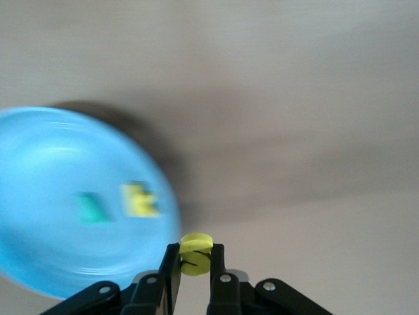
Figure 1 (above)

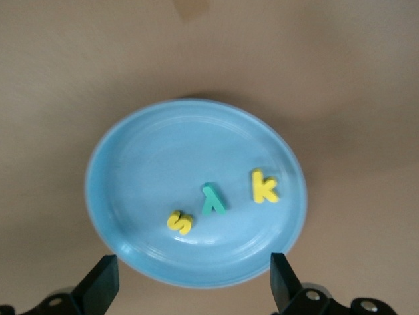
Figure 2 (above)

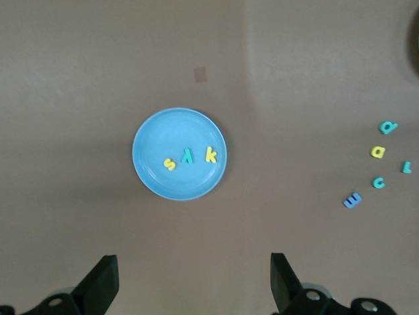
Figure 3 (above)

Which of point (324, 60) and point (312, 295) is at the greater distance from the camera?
point (324, 60)
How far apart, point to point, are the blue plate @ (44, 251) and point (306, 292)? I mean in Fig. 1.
about 27.7 cm
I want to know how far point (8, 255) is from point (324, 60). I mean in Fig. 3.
about 84.5 cm
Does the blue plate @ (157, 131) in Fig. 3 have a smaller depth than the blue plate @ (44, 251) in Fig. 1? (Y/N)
N
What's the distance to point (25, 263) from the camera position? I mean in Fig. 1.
about 26.3 cm
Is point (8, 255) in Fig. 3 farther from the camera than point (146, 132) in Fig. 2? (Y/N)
Y
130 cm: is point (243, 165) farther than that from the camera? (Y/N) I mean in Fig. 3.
N
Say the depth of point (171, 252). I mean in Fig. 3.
about 61.6 cm
